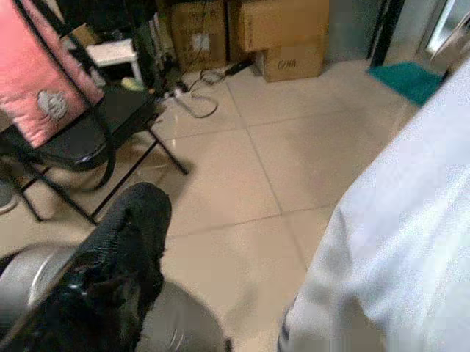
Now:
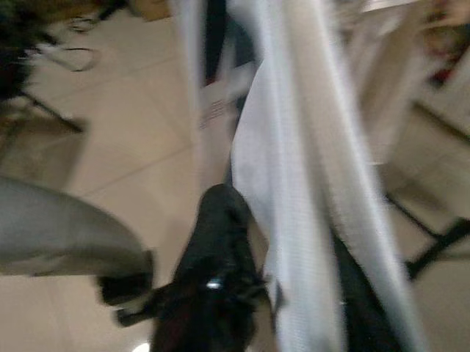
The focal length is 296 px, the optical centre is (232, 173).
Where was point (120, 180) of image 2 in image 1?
[209, 231]
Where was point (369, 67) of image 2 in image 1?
out of view
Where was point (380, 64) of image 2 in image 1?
out of view
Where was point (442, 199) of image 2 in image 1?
out of view
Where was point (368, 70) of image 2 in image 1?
out of view
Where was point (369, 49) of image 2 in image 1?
out of view
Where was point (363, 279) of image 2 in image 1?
on the gripper
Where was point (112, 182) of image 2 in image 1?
[201, 231]
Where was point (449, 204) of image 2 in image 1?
out of view
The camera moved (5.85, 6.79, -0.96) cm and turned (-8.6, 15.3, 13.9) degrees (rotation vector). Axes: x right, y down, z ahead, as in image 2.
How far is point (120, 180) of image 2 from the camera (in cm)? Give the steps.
In image 1: (209, 231)
Lens distortion: small
Corrected for the turn = (209, 231) rotated by (8.6, -15.3, -13.9) degrees = (138, 202)
Shift in y = 202 - 180 = 22 px
Pixels from centre = 202 - 173 = 29 px
Depth = (focal length * move down - pixels from centre * move ahead) / shift = (296 * 6.79 - 29 * (-0.96)) / 22 = (2009.84 - (-27.84)) / 22 = 2037.68 / 22 = 92.6 cm
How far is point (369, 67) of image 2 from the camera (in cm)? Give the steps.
In image 1: out of view, so can't triangulate
Depth ≈ 59.0 cm
